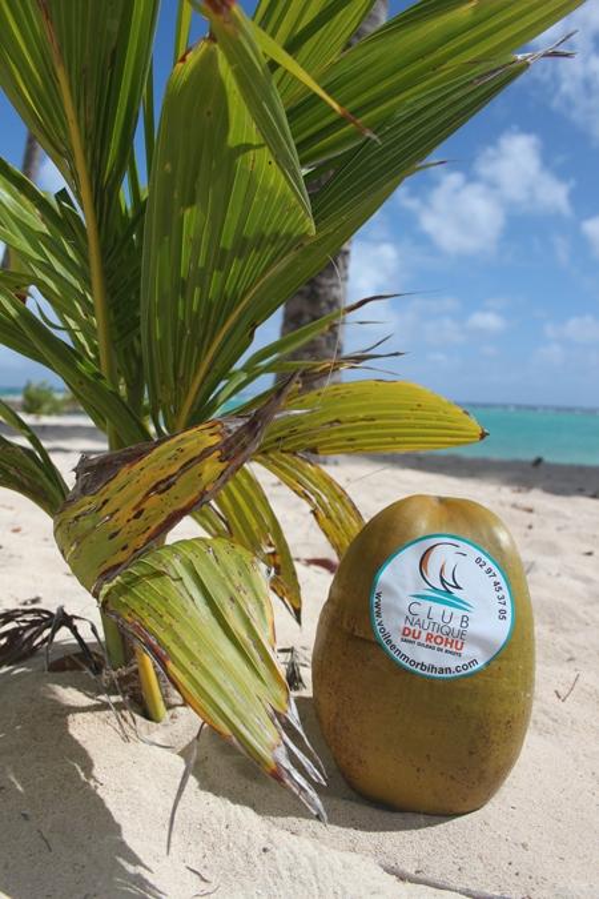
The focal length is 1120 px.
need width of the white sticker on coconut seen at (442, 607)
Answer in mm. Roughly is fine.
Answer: 116 mm
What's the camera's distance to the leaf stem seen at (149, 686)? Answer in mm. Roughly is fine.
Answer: 980 mm
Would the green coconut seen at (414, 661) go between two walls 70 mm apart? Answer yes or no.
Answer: No
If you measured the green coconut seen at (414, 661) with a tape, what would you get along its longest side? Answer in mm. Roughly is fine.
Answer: 258 mm
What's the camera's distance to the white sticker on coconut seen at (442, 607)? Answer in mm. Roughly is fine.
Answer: 919 mm
